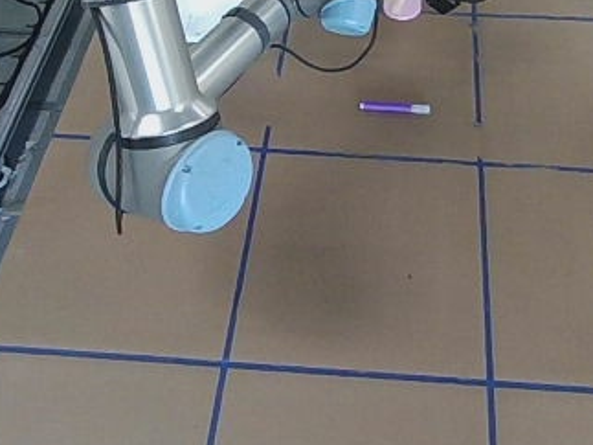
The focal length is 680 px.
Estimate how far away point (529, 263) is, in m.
1.127
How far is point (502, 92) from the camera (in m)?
1.343
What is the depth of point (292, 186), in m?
1.216
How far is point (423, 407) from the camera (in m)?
0.990
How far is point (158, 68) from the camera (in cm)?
69.3
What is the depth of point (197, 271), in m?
1.117
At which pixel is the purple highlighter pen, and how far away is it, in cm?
(386, 107), 130.7 cm
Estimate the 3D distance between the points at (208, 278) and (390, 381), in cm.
33.8
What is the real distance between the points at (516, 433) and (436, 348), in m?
0.164
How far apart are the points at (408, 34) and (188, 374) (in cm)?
81.7
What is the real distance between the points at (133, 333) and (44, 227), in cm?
26.5
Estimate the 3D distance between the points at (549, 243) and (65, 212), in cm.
83.8
